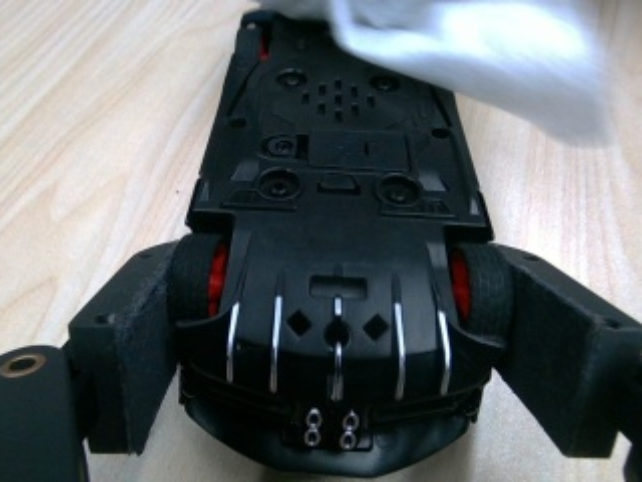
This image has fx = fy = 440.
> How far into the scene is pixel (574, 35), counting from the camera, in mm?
Roughly 102 mm.
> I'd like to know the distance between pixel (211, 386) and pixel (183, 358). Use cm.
About 0.7 cm.
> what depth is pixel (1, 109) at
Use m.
Around 0.165 m.
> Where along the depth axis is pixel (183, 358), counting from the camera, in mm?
Close to 79 mm.
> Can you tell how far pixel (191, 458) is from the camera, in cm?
Close to 10.5 cm.
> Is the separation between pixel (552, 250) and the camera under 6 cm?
no
